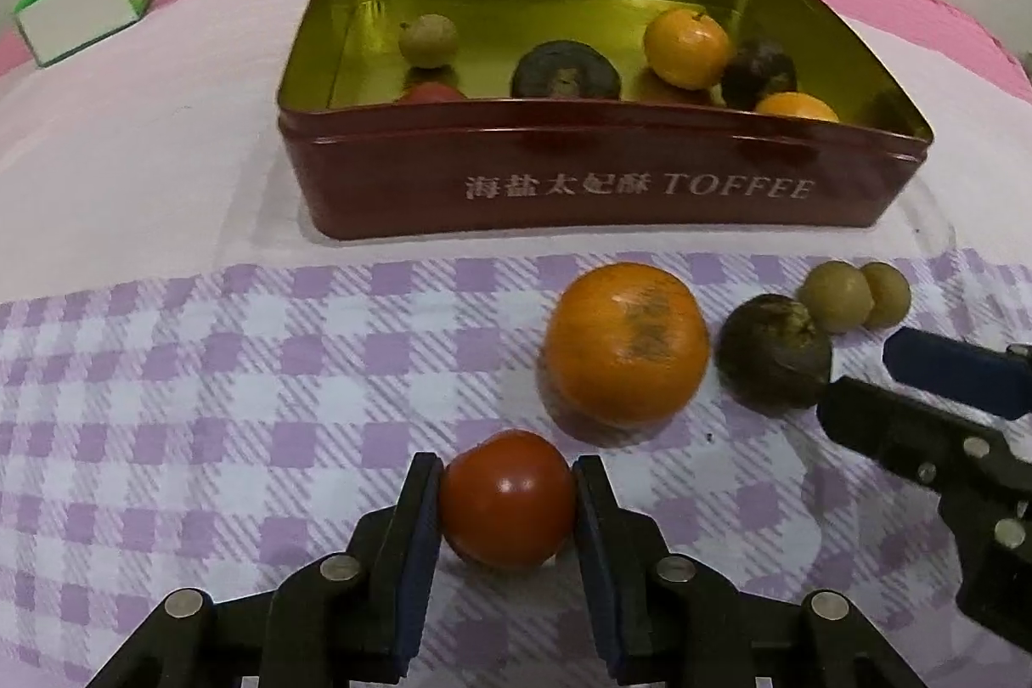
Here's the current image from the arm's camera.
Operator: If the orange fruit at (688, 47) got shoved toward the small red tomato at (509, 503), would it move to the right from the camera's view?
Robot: no
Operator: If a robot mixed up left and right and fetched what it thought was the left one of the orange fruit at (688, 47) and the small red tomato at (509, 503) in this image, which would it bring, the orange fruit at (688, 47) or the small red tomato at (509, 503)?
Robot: the orange fruit
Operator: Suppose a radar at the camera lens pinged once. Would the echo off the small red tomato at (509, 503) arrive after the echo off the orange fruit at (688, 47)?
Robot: no
